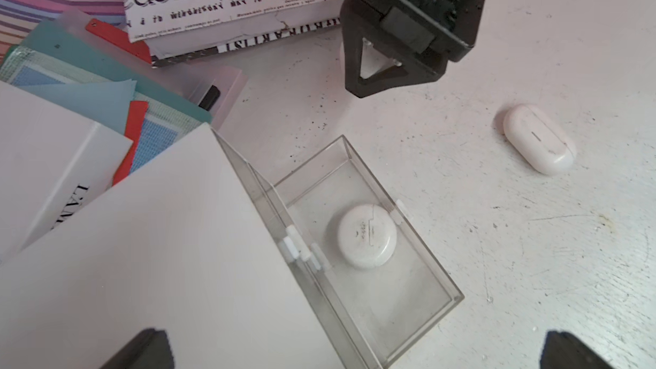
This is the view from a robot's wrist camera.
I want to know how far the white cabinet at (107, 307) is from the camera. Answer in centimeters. Its depth is about 16.7 cm.
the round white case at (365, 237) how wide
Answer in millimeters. Roughly 48 mm.
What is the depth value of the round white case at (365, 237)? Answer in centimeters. It's about 29.2 cm away.
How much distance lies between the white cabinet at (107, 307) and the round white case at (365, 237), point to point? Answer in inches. Looks like 6.8 in.
